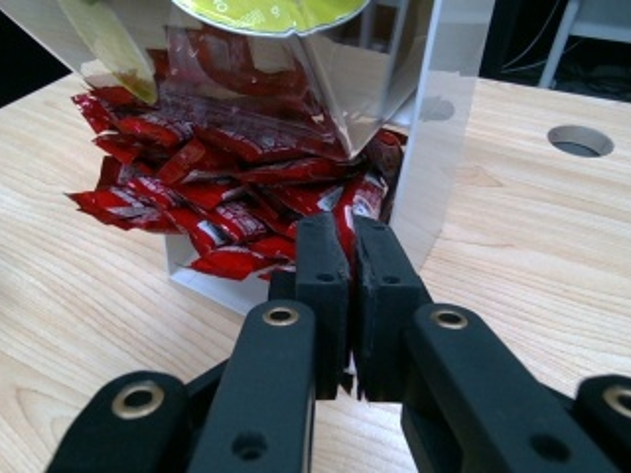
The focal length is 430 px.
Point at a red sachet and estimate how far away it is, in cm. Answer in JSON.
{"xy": [231, 261], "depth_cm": 15.6}
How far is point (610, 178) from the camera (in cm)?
32.0
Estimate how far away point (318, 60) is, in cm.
10.1
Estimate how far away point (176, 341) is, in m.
0.243
